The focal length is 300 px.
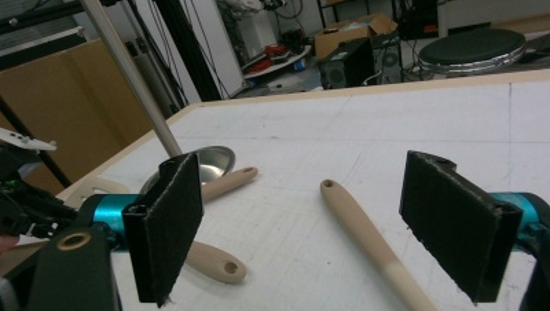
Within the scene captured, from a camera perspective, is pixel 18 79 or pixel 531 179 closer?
pixel 531 179

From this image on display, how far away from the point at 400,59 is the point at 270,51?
1855 mm

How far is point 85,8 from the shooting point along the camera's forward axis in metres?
0.316

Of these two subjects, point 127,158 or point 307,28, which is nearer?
point 127,158

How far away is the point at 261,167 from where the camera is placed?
38.3 centimetres

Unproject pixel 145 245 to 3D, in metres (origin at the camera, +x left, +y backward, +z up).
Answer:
(0.029, -0.066, -0.020)

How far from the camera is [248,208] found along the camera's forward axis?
0.319 meters

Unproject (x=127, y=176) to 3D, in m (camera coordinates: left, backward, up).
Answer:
(0.247, -0.494, -0.036)

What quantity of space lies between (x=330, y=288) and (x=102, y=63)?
2.136m

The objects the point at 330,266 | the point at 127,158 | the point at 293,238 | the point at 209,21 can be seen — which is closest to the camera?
the point at 330,266

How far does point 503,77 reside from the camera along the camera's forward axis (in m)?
0.375

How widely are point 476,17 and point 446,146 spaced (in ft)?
5.780

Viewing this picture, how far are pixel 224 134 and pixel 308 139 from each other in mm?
171

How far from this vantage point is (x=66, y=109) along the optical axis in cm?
179.0

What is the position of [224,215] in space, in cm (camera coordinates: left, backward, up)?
(5.4, -32.3, -6.5)

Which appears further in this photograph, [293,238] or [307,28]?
[307,28]

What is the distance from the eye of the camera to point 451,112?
347 millimetres

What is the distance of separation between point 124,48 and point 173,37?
4.130 feet

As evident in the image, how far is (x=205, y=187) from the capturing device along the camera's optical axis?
353 millimetres

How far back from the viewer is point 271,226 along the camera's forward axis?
0.284 metres

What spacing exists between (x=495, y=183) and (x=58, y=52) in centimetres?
217.9

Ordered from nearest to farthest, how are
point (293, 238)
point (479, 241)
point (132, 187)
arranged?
1. point (479, 241)
2. point (293, 238)
3. point (132, 187)

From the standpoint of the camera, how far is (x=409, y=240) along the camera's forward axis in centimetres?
22.5
